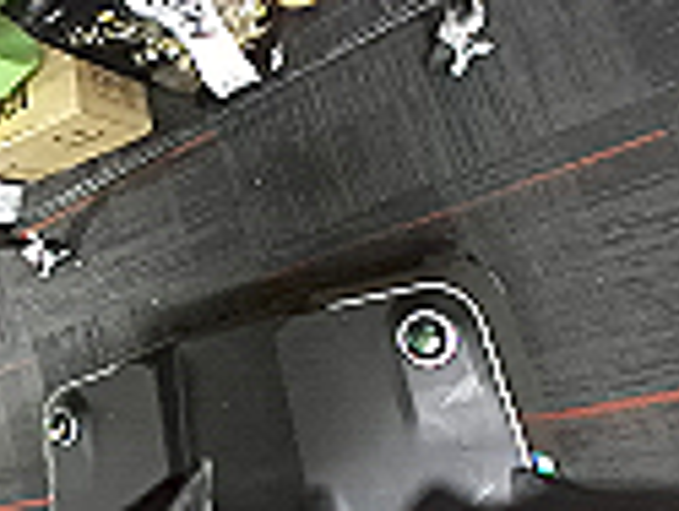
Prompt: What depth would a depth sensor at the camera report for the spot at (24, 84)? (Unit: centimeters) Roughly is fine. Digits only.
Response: 58

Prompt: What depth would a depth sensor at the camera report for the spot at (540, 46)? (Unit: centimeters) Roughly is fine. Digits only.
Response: 72

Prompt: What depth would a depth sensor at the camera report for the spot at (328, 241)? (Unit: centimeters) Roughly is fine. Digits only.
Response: 82

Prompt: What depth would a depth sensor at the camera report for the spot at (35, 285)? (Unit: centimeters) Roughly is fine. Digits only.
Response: 104

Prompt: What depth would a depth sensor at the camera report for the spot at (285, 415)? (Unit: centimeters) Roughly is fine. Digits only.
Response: 59

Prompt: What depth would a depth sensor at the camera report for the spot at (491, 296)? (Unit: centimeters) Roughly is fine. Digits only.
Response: 58

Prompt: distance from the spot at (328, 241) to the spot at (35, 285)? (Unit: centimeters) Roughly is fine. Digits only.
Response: 73

